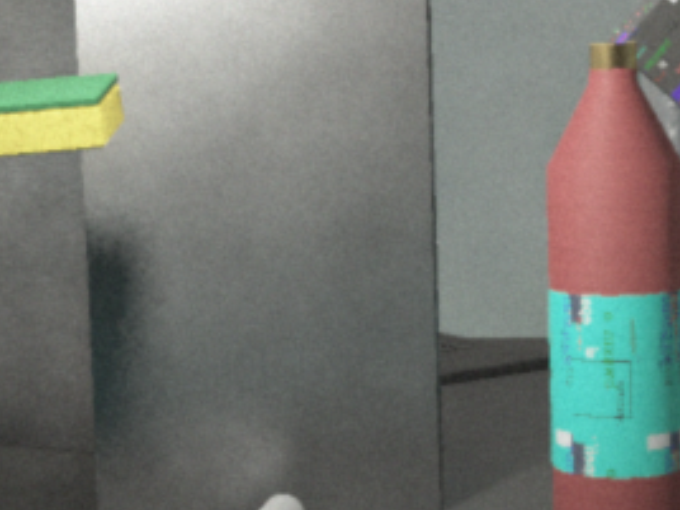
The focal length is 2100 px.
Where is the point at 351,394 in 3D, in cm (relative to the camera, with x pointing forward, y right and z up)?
(139.2, 0.8, -9.2)

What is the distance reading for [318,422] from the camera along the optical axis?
1392 mm

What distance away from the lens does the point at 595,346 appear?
1314 millimetres

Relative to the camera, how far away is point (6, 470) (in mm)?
1585

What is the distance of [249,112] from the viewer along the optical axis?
1.364 meters

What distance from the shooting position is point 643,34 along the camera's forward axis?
4.649 ft

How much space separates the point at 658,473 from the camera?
132.3 cm

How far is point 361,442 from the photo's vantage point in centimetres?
139.7

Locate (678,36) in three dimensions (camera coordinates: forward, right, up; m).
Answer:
(1.419, 0.230, 0.148)

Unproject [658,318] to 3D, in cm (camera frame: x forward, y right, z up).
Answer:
(131.2, 19.9, -4.0)

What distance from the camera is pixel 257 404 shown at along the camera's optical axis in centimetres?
138.6

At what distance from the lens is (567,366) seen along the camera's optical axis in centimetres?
133.0
